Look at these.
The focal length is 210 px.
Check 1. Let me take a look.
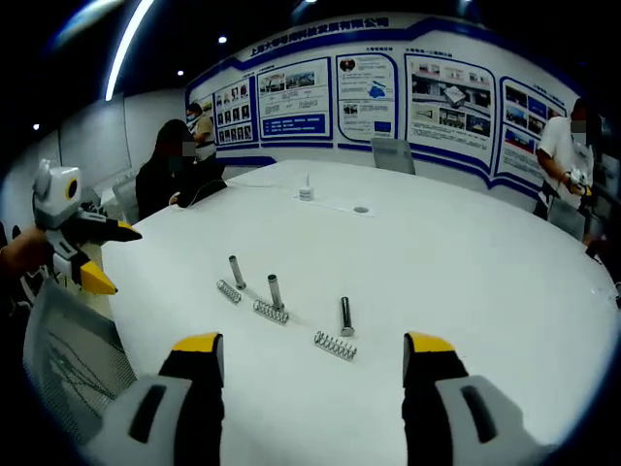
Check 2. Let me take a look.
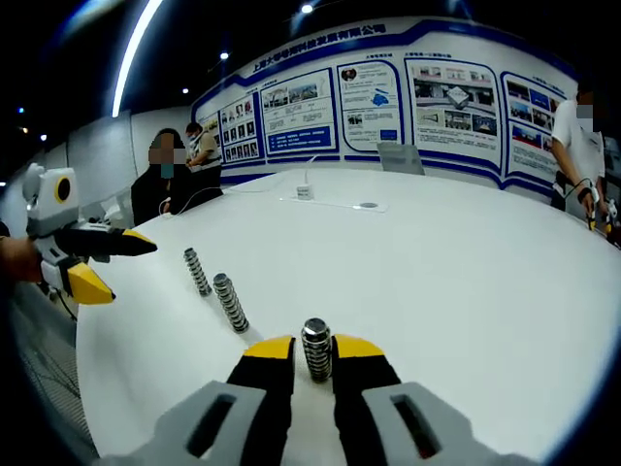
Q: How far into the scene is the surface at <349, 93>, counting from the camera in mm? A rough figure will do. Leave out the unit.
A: 1778
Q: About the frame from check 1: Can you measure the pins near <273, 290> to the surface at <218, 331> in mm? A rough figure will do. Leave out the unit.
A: 99
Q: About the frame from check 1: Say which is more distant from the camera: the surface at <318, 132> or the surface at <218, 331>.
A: surface at <318, 132>
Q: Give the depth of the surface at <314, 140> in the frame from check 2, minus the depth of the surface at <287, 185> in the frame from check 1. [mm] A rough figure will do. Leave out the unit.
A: 1537
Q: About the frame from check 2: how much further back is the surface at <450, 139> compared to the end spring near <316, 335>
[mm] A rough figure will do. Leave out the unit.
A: 1359
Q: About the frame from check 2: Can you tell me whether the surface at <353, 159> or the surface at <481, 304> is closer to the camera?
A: surface at <481, 304>
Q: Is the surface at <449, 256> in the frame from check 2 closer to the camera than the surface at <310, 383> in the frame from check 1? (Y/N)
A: N
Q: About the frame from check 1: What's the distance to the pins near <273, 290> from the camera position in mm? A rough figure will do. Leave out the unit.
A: 247
